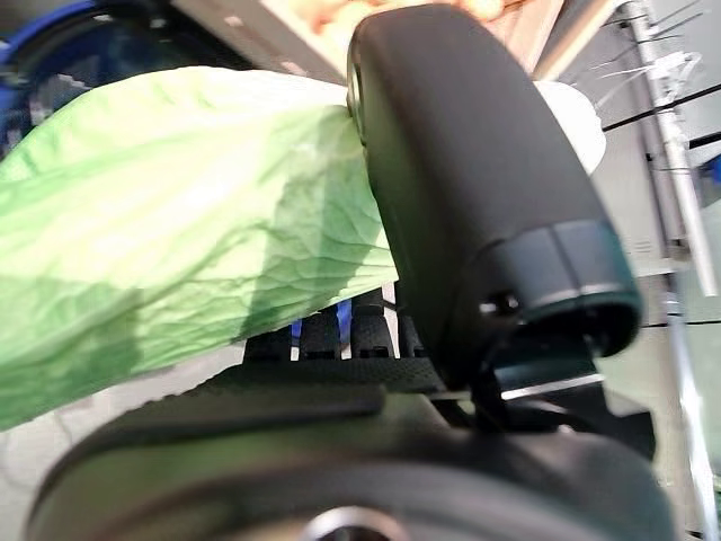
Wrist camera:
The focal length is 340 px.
**Range to the cabbage located at (193, 249) (mm)?**
101

**Where along the depth axis is pixel (151, 196), counting from the camera (mm)?**
103

**Range to pixel (227, 259) (mm)?**
105

